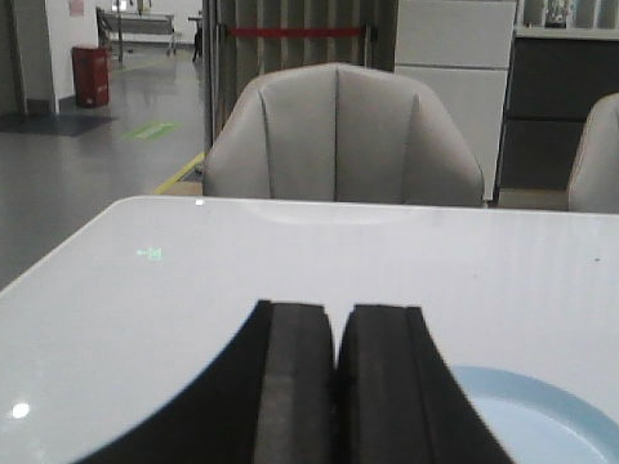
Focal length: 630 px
Of the spot at pixel <306, 97> and the spot at pixel <235, 369>, which is a longer way from the camera? spot at pixel <306, 97>
Of the spot at pixel <290, 94> and the spot at pixel <280, 298>, which is a longer way from the camera? spot at pixel <290, 94>
Of the spot at pixel <372, 329> and the spot at pixel <188, 454>, which is a longer way from the camera? spot at pixel <372, 329>
Compute the norm of the vector from the spot at pixel <489, 365> to the spot at pixel <280, 298>. (in cm) Just the number. 21.2
The spot at pixel <372, 329> to the spot at pixel <235, 369>, how far, in cm? Just the number. 2.5
The spot at pixel <489, 365> — depth, in cm? Just the number. 51.4
Can you measure the spot at pixel <306, 97> to the spot at pixel <188, 454>, in cm? Just the number. 113.0
